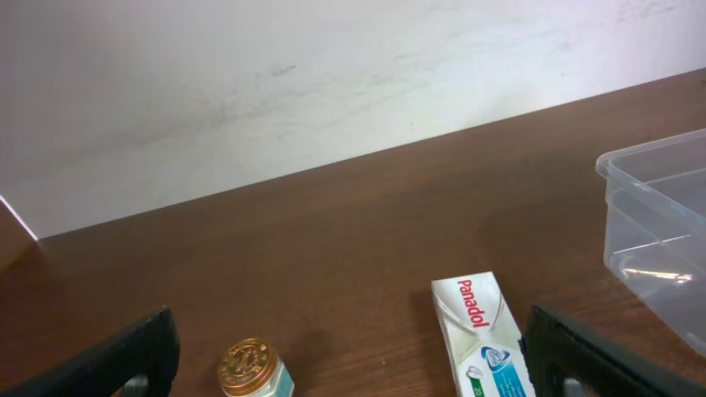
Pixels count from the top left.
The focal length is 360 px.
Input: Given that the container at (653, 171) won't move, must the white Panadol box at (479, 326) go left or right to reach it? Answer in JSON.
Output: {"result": "right"}
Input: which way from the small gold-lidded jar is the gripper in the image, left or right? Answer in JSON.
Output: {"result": "right"}
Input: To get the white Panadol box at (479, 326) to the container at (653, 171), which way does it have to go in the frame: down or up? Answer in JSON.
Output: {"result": "up"}
